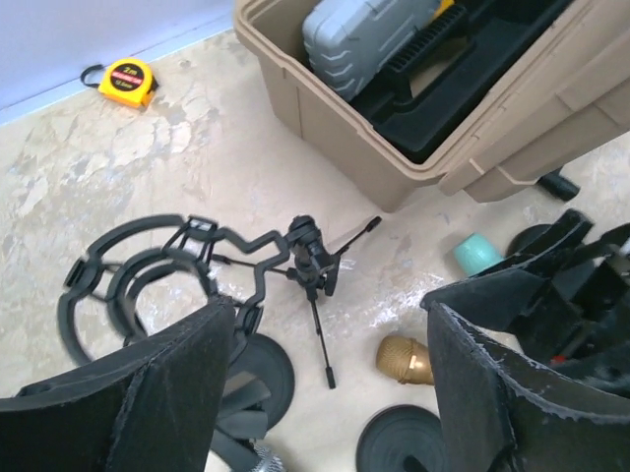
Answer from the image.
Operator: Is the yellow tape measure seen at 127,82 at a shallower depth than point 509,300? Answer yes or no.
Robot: no
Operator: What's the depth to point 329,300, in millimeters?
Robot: around 488 mm
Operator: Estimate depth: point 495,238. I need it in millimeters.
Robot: around 505 mm
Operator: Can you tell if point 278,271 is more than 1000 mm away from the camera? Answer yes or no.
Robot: no
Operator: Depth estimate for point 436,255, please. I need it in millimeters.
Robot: around 500 mm
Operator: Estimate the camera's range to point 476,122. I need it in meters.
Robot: around 0.352 m
